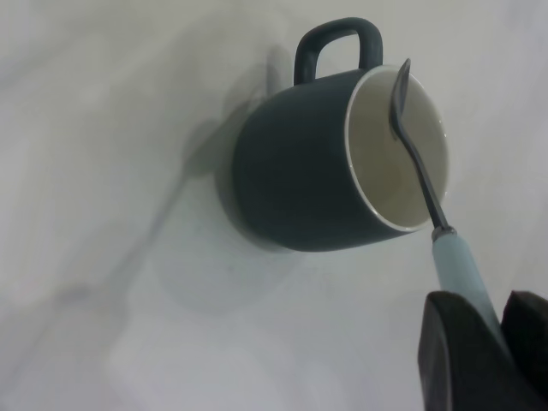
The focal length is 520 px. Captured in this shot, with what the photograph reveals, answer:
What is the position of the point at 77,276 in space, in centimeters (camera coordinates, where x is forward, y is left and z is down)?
(23.8, 9.1, 2.9)

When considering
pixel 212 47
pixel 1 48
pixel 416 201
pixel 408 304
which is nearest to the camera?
pixel 1 48

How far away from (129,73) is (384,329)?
0.233 meters

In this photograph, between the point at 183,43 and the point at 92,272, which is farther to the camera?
the point at 183,43

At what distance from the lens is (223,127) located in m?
0.295

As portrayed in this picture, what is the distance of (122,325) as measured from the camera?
0.816 feet

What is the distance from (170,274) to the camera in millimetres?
266

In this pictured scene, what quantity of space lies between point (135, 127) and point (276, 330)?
0.452 ft

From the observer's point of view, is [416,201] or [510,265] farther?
[510,265]

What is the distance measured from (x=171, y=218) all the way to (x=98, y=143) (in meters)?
0.051

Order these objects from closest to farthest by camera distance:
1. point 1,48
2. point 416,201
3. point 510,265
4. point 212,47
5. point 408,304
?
point 1,48 → point 416,201 → point 212,47 → point 408,304 → point 510,265

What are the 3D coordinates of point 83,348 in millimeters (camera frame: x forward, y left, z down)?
(237, 88, 61)

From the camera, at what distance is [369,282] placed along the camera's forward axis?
0.358 meters

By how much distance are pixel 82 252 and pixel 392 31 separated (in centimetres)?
28.9

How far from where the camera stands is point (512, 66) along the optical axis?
1.745ft

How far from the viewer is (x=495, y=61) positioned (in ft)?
1.668

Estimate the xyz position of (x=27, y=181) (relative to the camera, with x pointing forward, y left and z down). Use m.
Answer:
(0.230, 0.109, -0.013)

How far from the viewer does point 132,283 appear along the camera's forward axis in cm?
25.3

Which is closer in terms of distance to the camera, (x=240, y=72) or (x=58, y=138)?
(x=58, y=138)

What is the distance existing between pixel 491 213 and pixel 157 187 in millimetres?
326

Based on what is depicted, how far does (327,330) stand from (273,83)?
0.516 feet

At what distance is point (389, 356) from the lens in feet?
1.195

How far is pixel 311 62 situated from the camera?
0.308 meters
